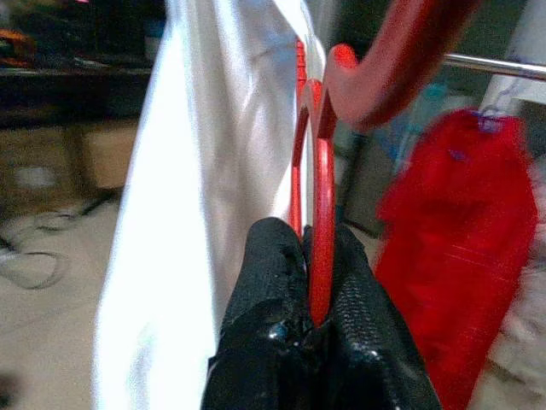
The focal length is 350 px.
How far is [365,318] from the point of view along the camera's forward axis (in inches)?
2.34

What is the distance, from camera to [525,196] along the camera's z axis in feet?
1.405

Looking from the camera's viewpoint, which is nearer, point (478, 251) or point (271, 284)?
point (271, 284)

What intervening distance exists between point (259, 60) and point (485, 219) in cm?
44.5

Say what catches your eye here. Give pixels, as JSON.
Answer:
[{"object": "thin red hanger", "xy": [322, 213]}]

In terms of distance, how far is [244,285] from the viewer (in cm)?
6.6

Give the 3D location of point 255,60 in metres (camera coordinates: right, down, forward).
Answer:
(-0.008, -0.071, 0.173)

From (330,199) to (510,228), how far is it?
474 mm

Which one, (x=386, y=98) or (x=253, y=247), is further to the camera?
(x=253, y=247)

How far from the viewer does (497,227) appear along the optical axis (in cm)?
45.6

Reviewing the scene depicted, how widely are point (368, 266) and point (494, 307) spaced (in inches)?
19.10

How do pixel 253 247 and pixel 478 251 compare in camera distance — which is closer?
pixel 253 247

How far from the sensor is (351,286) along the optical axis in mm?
65

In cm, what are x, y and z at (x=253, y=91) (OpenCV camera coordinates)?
(-0.9, -5.6, 17.7)

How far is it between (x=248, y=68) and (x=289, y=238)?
122 millimetres

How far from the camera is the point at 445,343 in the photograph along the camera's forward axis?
51.7 cm

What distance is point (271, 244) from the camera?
0.074 metres

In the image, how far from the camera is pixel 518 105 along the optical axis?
0.861m
